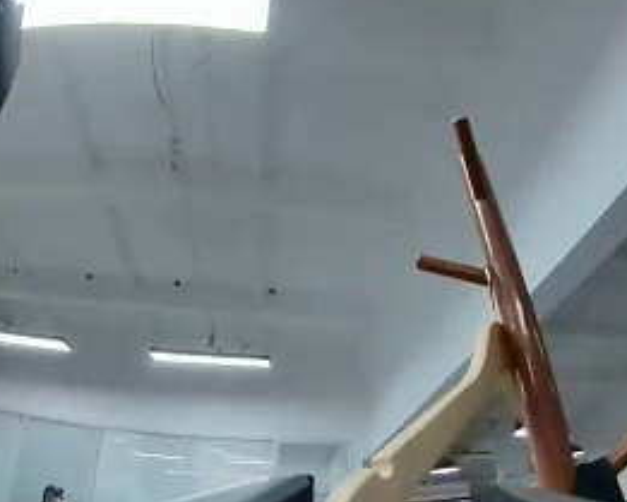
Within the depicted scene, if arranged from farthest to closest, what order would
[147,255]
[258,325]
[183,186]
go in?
[258,325] → [147,255] → [183,186]

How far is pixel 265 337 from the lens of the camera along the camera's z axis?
4.605 m

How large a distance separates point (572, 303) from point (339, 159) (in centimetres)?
317.8

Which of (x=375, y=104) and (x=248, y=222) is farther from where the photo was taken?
(x=248, y=222)

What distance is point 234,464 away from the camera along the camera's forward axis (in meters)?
3.833

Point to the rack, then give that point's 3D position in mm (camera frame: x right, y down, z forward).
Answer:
[520, 323], at (176, 59, 272)

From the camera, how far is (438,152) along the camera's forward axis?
251.8 centimetres

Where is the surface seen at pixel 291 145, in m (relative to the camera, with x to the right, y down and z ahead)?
(-0.167, -0.769, 2.673)

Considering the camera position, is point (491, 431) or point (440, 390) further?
point (491, 431)

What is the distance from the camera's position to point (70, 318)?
4705mm

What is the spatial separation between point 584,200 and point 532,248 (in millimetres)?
354

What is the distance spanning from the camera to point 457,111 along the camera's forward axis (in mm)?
2265

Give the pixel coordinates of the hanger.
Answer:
[421, 455]

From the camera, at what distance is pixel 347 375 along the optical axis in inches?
182.61

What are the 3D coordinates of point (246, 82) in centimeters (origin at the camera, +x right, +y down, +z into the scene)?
(-45.6, -108.9, 233.9)

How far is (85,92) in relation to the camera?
2458 mm

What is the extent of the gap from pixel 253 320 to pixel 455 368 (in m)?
2.810

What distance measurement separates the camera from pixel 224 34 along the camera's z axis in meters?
2.109

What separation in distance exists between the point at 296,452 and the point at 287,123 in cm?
372.3
